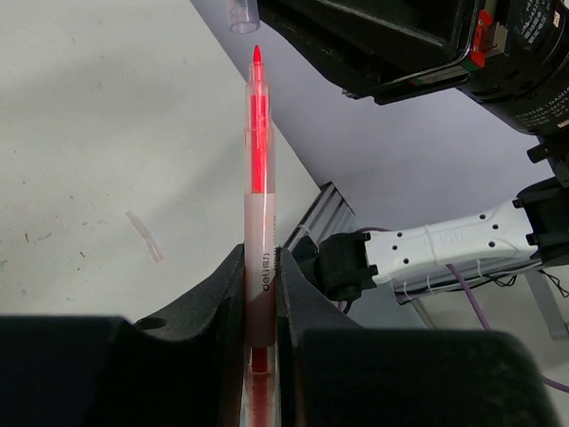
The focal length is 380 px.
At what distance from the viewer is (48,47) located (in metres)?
0.441

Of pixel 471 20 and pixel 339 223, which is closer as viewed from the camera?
pixel 471 20

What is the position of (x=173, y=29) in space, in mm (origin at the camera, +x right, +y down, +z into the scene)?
(-185, -306, 623)

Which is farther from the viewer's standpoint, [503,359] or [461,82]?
[461,82]

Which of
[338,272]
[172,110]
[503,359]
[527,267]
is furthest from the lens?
[527,267]

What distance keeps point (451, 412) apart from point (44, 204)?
43.0 cm

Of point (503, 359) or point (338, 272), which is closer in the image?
point (503, 359)

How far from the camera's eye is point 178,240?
19.01 inches

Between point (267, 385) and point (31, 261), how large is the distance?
0.328 m

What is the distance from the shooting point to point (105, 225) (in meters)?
0.417

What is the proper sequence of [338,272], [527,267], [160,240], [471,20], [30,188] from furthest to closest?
[527,267] > [338,272] > [160,240] > [30,188] > [471,20]

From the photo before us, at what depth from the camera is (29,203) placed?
0.366 metres

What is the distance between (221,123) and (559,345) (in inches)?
30.11

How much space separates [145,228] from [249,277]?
0.370 m

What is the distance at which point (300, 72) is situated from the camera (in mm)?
723

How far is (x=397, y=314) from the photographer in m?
0.838

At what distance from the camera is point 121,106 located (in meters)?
0.489

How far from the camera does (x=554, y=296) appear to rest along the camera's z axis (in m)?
0.737

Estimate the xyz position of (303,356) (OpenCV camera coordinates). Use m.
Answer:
(0.002, 0.014, 0.038)

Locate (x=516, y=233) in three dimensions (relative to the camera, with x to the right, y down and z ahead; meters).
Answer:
(0.269, 0.024, 0.442)

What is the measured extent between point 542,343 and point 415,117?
2.072 feet

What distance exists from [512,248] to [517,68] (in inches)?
12.90

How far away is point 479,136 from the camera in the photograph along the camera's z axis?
0.658 metres
